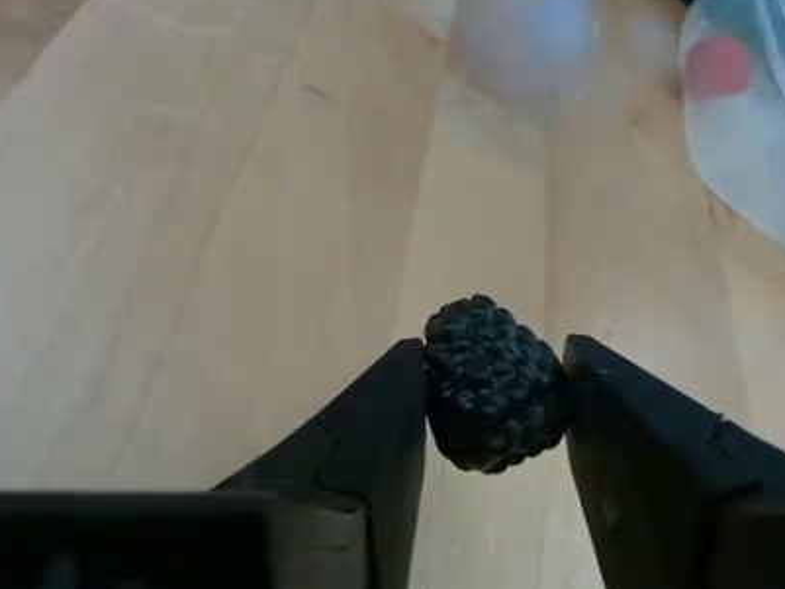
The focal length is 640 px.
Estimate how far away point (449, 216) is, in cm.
18.1
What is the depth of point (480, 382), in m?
0.09
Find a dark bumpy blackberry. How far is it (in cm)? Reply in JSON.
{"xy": [494, 368], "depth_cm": 9.5}
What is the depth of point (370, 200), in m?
0.17
